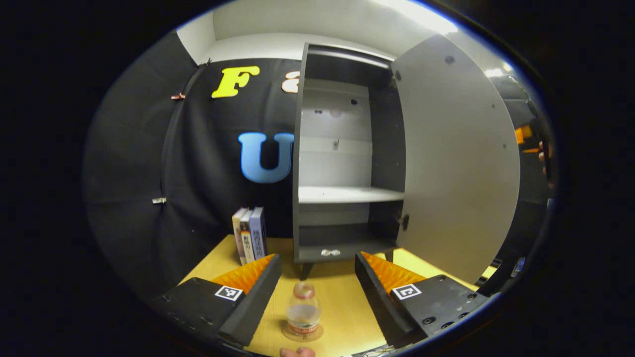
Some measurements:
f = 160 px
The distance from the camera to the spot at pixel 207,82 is 26.1 in.
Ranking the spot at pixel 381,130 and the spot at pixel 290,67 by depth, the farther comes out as the spot at pixel 290,67.
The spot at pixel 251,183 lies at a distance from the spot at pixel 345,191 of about 20.2 in.
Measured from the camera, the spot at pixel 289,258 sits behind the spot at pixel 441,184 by 11.8 in.
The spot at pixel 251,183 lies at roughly 31.3 in from the camera.
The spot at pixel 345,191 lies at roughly 21.3 in from the camera.
